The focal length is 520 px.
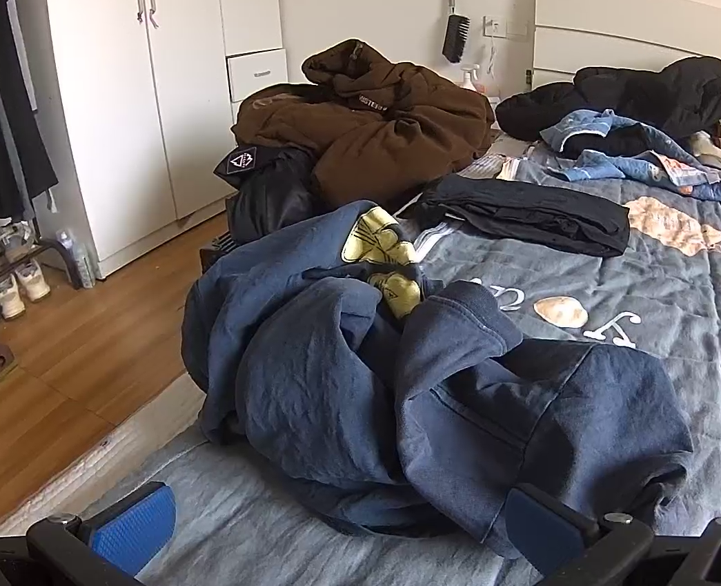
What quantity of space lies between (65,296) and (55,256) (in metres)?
0.17

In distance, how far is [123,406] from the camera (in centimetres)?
115.9

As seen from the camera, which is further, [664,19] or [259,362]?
[664,19]

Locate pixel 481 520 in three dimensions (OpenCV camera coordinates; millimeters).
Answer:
(62, 111, 232)

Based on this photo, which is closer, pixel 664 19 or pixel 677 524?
pixel 677 524

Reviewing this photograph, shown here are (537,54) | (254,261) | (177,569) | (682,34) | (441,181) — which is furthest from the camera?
(537,54)

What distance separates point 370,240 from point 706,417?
1.072 ft

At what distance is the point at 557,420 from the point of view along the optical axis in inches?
9.33

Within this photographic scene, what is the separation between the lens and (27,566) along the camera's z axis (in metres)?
0.07

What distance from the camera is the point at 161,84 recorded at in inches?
66.43

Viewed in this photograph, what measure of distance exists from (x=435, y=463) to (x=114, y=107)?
1714 millimetres

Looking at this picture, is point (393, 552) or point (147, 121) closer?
point (393, 552)

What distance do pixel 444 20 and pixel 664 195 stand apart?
1321 millimetres

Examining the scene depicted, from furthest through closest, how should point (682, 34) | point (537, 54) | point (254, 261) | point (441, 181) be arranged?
1. point (537, 54)
2. point (682, 34)
3. point (441, 181)
4. point (254, 261)

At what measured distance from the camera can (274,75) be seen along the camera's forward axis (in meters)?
2.23

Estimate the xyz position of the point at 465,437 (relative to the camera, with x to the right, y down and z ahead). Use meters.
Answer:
(0.056, 0.076, 0.262)

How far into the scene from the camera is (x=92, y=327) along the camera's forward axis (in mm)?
1488

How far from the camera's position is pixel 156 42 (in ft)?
5.25

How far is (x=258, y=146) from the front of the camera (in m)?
1.13

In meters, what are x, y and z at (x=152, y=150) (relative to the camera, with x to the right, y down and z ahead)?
(-0.751, -0.541, 1.737)

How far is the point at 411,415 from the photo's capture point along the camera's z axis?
0.836 feet

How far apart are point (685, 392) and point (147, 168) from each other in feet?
5.93

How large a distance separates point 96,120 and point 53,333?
72.2 cm
